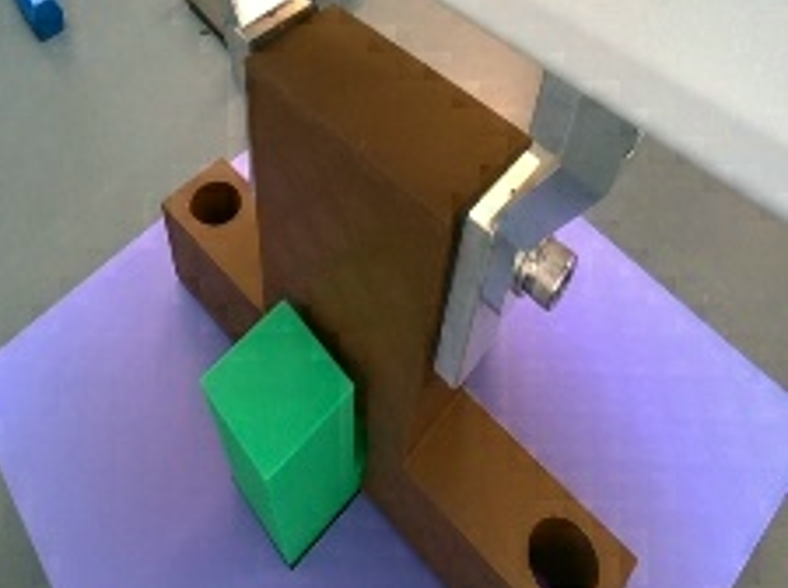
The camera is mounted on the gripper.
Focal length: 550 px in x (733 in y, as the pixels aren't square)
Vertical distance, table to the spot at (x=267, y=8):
15 centimeters
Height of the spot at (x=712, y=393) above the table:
5 centimeters
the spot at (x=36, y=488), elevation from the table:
5 centimeters
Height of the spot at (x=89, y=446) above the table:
5 centimeters
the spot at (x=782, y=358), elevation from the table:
0 centimeters
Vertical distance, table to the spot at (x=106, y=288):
5 centimeters
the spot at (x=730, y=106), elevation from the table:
20 centimeters
